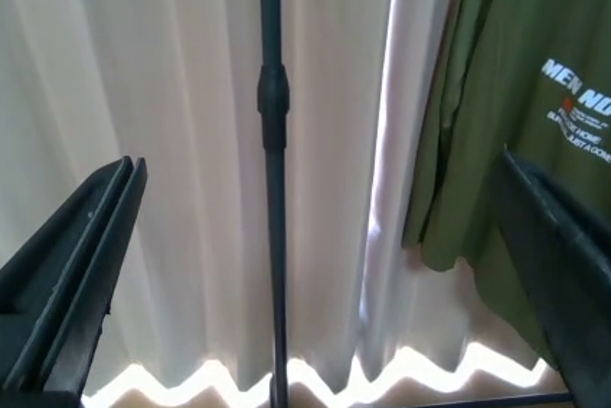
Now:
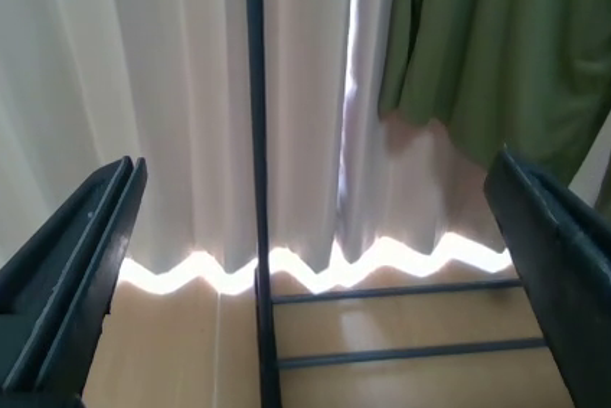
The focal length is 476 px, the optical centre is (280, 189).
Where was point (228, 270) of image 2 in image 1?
[241, 387]
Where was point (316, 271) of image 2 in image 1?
[334, 391]
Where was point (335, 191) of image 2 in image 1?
[355, 315]
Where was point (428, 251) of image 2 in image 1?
[453, 368]
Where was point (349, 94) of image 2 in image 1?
[372, 234]
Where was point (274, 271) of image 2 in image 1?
[292, 382]
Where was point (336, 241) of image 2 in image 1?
[356, 359]
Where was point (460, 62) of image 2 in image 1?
[491, 217]
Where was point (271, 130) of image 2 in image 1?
[288, 258]
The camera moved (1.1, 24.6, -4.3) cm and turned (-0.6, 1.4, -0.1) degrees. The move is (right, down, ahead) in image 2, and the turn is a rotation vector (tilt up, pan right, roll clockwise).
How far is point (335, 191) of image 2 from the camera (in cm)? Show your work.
Match in image 1: (355, 315)
Lens distortion: small
Corrected for the turn = (355, 315) rotated by (0.6, -1.4, 0.1) degrees = (343, 309)
Parallax in y = 309 − 191 = 118 px
Pixels from centre = 309 − 189 = 120 px
Depth = (focal length × move down − pixels from centre × move ahead) / parallax = (476 × 24.6 − 120 × (-4.3)) / 118 = (11709.6 − (-516)) / 118 = 12225.6 / 118 = 103.6 cm
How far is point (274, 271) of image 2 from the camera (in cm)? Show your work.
Match in image 1: (292, 382)
Lens distortion: small
Corrected for the turn = (292, 382) rotated by (0.6, -1.4, 0.1) degrees = (280, 376)
Parallax in y = 376 − 271 = 105 px
Pixels from centre = 376 − 189 = 187 px
Depth = (focal length × move down − pixels from centre × move ahead) / parallax = (476 × 24.6 − 187 × (-4.3)) / 105 = (11709.6 − (-804.1)) / 105 = 12513.7 / 105 = 119.2 cm
